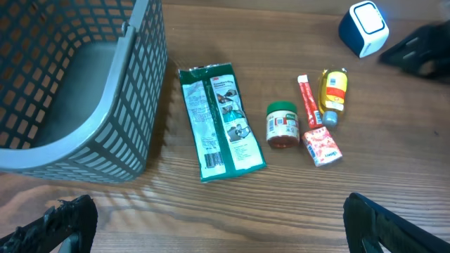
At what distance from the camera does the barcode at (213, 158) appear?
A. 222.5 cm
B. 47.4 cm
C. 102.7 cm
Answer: B
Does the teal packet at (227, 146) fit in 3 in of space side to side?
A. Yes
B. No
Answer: B
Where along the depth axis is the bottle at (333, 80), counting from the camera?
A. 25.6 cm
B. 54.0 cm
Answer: B
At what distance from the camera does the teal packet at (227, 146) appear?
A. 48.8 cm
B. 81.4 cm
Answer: A
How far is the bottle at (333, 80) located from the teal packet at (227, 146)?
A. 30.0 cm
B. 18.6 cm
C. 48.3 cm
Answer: A
